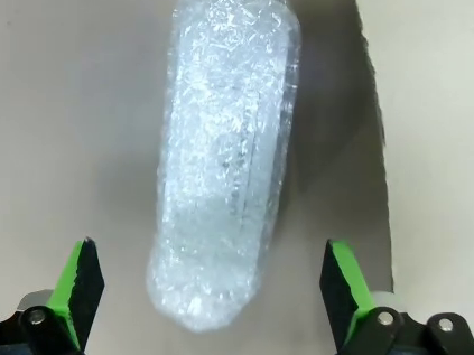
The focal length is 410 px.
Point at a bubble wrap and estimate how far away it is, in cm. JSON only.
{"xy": [235, 29], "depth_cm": 15.7}
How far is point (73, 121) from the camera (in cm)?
26.2
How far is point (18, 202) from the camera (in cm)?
28.2
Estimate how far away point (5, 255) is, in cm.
29.6
